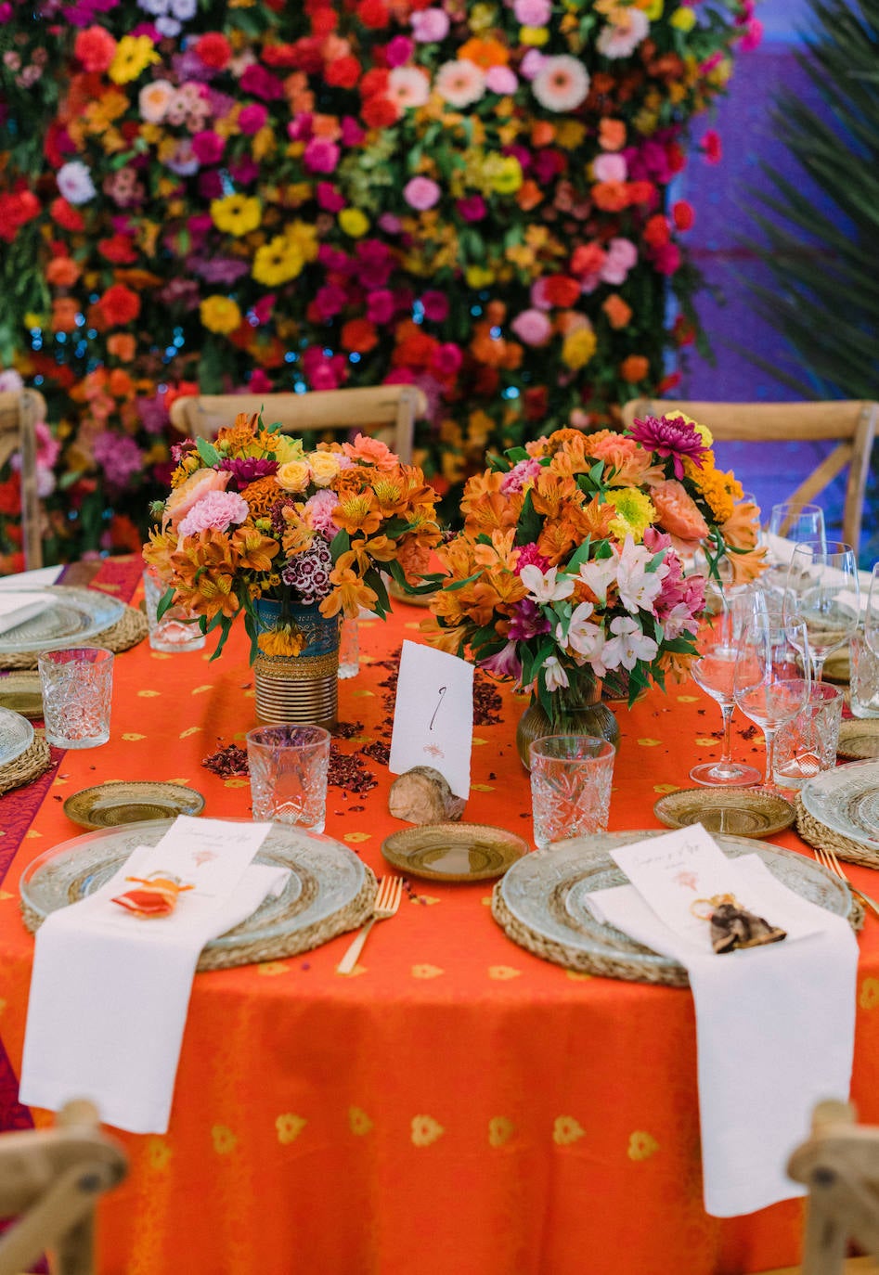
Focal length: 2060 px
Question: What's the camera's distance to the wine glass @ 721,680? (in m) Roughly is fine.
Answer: 2.2 meters

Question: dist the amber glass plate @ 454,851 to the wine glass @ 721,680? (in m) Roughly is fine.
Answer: 0.4 meters

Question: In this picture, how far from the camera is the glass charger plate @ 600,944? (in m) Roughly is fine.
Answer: 1.8 meters

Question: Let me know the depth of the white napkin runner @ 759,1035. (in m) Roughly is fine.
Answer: 1.7 meters

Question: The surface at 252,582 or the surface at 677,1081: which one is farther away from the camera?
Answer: the surface at 252,582

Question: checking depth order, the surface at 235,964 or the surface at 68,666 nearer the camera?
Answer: the surface at 235,964

